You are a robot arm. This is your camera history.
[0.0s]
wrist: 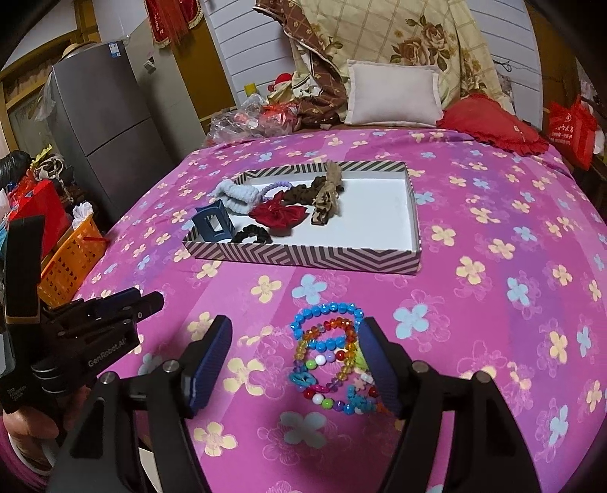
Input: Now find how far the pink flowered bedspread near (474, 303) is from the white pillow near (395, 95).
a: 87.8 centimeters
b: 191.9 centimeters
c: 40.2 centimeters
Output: a
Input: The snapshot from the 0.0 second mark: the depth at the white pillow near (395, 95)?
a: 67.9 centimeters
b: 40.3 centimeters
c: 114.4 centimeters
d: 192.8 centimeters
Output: a
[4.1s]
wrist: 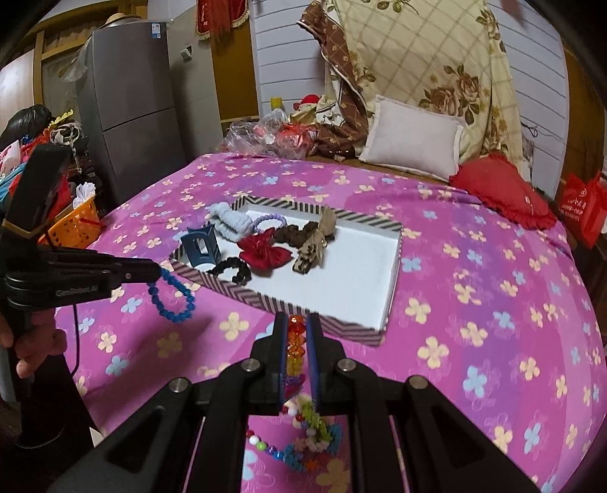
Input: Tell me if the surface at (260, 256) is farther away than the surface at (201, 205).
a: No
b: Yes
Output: a
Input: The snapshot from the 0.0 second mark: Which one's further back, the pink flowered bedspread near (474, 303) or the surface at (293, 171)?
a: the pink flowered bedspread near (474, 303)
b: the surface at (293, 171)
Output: b
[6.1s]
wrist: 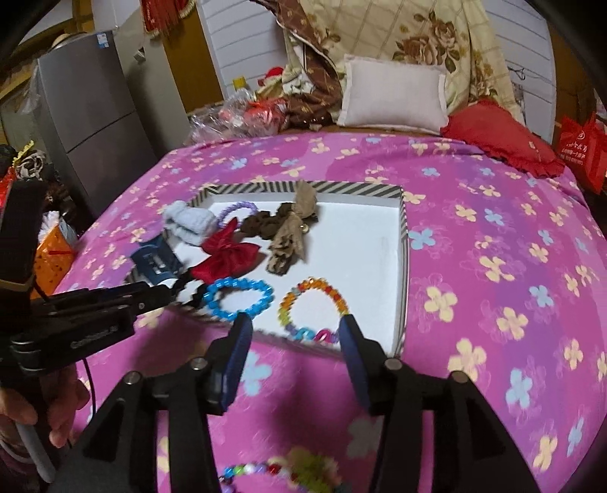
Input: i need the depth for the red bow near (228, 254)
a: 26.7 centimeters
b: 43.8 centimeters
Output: a
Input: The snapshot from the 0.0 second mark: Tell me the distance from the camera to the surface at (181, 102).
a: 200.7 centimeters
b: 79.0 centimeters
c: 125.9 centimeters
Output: c
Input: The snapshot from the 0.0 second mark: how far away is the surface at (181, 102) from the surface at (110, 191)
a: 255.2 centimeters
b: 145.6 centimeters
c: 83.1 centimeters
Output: c
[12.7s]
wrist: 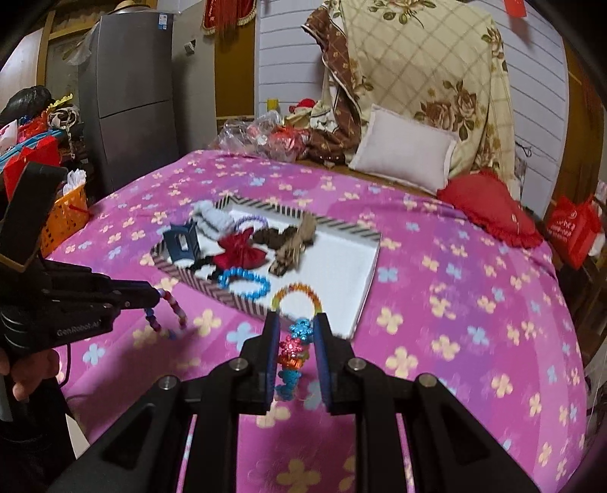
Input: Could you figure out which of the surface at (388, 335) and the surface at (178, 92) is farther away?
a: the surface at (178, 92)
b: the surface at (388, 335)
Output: a
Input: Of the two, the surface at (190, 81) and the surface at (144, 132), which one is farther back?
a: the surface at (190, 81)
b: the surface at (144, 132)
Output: a
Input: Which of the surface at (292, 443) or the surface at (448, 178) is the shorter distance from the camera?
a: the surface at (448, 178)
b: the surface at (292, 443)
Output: b
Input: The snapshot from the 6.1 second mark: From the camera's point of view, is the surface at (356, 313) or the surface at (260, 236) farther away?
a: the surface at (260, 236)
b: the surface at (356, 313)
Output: a
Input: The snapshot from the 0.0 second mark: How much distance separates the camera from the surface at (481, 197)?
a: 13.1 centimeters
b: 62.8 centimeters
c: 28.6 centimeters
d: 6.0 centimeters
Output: c
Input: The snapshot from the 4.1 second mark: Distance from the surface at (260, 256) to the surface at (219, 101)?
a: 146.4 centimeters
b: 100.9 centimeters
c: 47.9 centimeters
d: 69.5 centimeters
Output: a
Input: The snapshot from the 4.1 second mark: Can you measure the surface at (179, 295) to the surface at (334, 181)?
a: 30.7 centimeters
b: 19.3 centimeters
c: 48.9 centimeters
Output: c
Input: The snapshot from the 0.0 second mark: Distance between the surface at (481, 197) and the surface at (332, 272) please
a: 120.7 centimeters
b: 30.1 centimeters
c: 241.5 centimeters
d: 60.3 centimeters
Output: b
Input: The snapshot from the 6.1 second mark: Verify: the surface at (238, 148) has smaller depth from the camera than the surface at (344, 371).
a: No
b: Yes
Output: a
